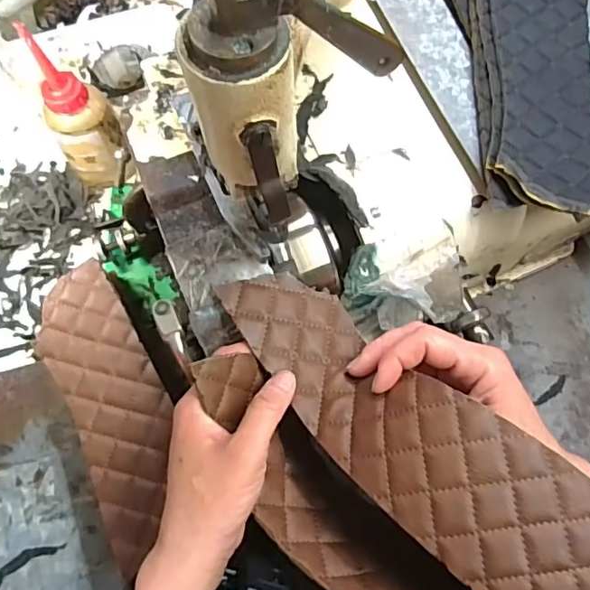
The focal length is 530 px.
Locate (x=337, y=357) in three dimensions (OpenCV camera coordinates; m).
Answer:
(0.029, 0.037, 0.349)

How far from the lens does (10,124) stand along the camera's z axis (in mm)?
551

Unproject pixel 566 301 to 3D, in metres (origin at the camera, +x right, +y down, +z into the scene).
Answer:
(0.255, 0.002, 0.487)

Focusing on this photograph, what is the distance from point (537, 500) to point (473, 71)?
296 mm

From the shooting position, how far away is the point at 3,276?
509mm

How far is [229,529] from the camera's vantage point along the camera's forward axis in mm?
296

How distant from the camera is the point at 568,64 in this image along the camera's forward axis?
372 millimetres

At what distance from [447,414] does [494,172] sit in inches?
6.70

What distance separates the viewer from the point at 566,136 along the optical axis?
350 millimetres

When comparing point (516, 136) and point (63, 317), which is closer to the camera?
point (516, 136)

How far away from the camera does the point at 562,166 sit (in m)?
0.339

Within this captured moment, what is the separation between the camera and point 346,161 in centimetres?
38.0

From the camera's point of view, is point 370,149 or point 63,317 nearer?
point 370,149

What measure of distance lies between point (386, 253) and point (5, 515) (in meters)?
0.362

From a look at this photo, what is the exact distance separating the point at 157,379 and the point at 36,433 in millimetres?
129

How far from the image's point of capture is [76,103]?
430 mm

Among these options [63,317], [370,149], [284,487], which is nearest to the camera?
[284,487]

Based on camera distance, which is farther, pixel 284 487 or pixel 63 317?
pixel 63 317

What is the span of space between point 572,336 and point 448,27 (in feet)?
0.962

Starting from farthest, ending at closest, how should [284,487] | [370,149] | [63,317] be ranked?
[63,317], [370,149], [284,487]

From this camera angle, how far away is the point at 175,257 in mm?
365

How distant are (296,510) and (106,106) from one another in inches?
14.13

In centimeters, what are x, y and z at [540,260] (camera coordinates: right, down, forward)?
(23.1, -3.6, 48.3)
